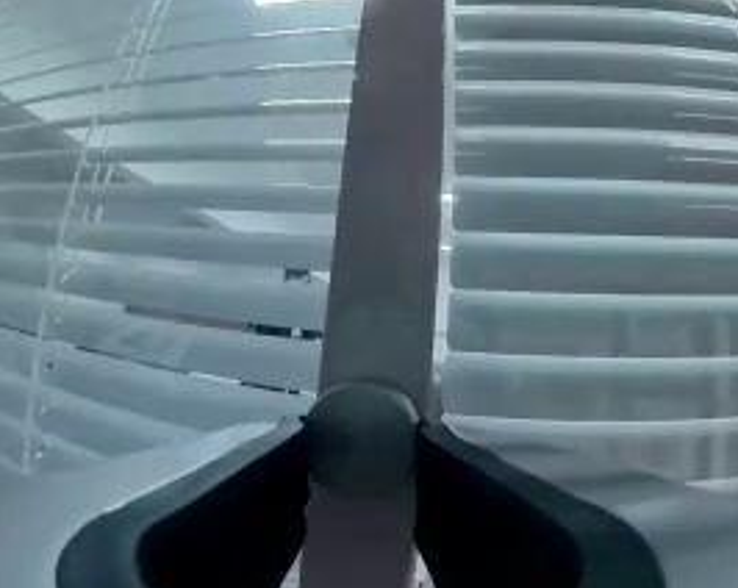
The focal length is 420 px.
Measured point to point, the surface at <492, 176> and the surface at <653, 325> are 73 millimetres apart.
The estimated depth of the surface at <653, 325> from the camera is 123 millimetres.
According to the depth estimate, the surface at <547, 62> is 139 millimetres from the camera.
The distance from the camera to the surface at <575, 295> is 128 millimetres.
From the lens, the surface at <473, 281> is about 134 millimetres away.
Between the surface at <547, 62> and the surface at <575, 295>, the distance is 90 millimetres.
